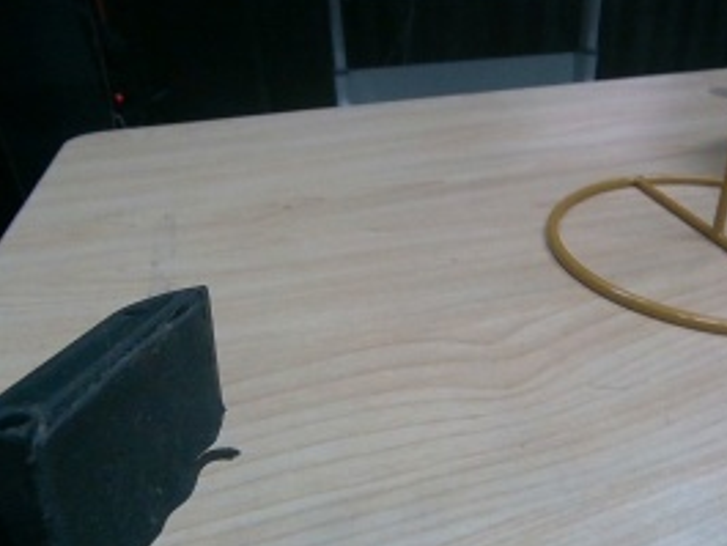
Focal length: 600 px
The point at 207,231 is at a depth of 32.6 cm.
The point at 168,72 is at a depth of 177.2 cm.
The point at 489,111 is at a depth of 49.2 cm.
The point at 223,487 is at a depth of 17.2 cm.
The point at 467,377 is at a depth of 20.2 cm.
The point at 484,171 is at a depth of 37.2 cm.
